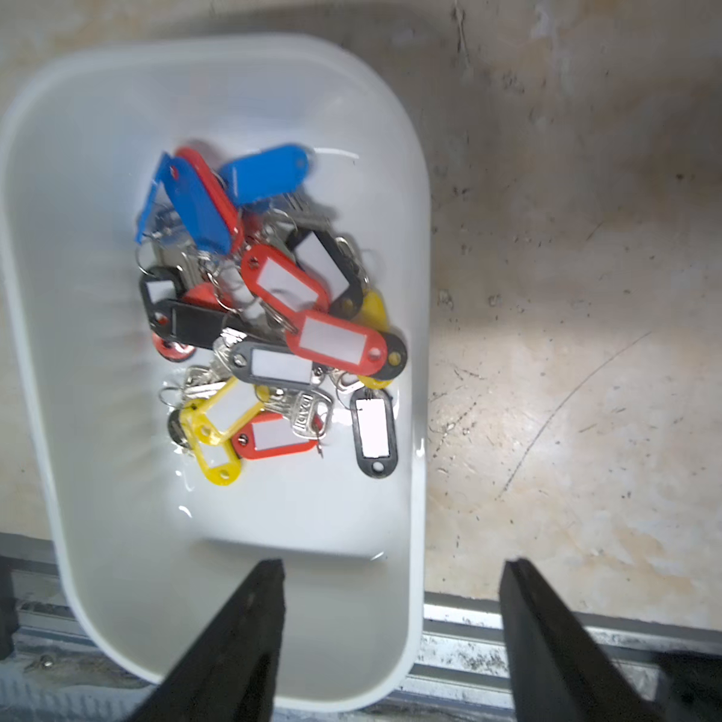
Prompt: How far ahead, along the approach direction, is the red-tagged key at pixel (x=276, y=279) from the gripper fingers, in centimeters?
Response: ~13.0 centimetres

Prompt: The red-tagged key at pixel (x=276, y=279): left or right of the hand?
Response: left

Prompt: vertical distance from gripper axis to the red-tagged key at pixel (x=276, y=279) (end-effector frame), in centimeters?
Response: up by 3.0 centimetres

